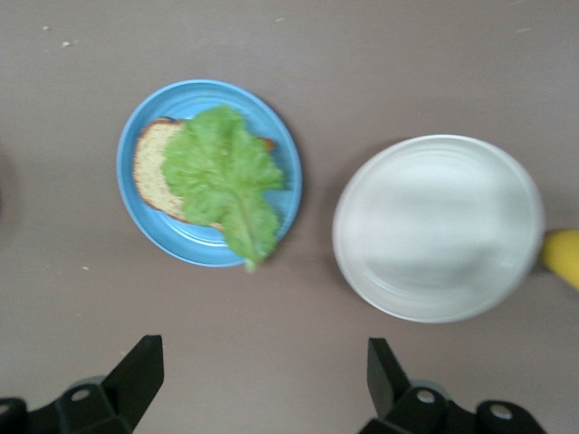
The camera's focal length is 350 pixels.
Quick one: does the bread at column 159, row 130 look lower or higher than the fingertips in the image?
higher
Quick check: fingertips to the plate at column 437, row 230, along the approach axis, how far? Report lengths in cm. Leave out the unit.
20.8
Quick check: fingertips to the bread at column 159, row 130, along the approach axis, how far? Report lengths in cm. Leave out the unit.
21.3
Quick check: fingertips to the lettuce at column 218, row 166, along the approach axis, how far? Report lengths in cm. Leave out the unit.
20.2
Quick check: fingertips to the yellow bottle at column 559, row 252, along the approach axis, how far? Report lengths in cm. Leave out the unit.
16.9
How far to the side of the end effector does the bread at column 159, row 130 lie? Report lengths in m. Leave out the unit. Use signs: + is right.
-0.123
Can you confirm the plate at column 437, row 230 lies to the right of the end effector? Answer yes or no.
yes
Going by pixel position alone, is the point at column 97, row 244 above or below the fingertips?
above
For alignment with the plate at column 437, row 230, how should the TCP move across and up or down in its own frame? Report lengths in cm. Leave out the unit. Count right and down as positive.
(16.7, -2.3)
